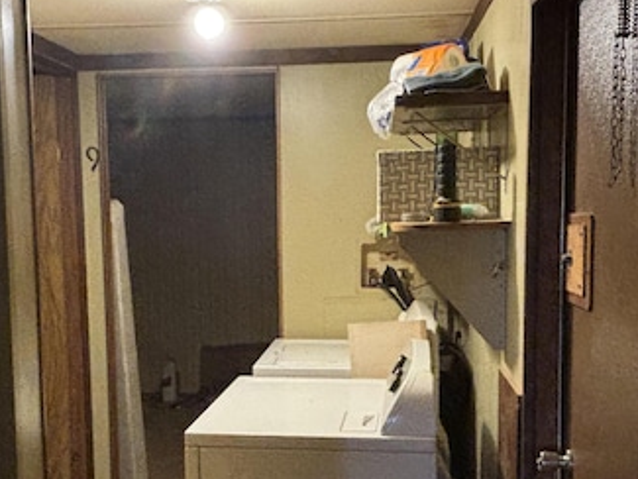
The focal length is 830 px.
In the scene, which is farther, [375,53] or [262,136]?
[262,136]

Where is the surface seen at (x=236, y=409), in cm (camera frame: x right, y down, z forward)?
(-24, 50, 242)

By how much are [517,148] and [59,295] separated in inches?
93.3

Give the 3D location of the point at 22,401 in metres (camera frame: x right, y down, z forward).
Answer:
(-0.46, 0.25, 1.26)

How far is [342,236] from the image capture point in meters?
3.80

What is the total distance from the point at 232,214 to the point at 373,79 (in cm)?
294

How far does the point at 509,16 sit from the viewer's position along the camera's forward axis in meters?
2.28

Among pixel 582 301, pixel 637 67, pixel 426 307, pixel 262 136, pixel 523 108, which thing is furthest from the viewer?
pixel 262 136

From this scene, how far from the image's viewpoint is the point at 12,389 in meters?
1.24

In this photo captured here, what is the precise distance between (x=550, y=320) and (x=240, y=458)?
88 centimetres

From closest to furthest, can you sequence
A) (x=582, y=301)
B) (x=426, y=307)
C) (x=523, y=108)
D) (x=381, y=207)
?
1. (x=582, y=301)
2. (x=523, y=108)
3. (x=381, y=207)
4. (x=426, y=307)

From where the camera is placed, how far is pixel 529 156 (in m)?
1.88

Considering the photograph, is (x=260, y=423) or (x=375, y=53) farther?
(x=375, y=53)

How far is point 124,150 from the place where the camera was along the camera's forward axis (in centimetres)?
651

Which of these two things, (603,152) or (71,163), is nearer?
(603,152)

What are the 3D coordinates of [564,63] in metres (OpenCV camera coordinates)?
(0.52, -0.37, 1.83)

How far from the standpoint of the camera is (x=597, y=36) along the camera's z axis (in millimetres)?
1601

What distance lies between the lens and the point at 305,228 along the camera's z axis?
3.81 metres

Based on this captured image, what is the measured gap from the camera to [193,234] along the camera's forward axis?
653 cm

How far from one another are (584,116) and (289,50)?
2207 mm

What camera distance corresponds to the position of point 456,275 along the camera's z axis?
231 cm

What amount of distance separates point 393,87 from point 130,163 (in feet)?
13.8

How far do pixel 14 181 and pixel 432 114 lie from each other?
156 cm
